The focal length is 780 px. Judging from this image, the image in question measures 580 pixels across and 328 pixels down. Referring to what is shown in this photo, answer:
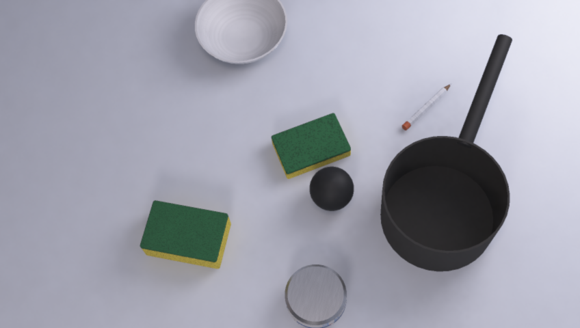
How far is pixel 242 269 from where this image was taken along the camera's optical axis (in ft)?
3.654

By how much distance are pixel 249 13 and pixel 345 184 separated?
36.7 centimetres

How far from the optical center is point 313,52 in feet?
4.121

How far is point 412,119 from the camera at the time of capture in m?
1.186

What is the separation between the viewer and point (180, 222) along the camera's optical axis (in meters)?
1.106

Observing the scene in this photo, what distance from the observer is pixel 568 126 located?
46.39 inches

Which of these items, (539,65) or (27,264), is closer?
(27,264)

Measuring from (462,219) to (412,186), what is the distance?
0.086 metres

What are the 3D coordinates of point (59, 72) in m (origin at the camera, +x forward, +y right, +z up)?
(1.266, -0.377, 0.149)

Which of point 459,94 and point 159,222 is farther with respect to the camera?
point 459,94

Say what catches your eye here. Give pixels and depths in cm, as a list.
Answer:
- sponge (186, 234): 109.8 cm
- bowl (241, 29): 127.7 cm
- pencil (425, 107): 119.3 cm
- can (315, 296): 105.6 cm

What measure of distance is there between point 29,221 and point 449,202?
2.048ft

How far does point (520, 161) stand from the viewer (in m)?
1.159

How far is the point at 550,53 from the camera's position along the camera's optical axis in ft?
4.040

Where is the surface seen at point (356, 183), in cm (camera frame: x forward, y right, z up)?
(115.9, 9.9, -2.9)

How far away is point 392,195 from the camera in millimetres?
1144

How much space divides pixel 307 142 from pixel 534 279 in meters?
0.379
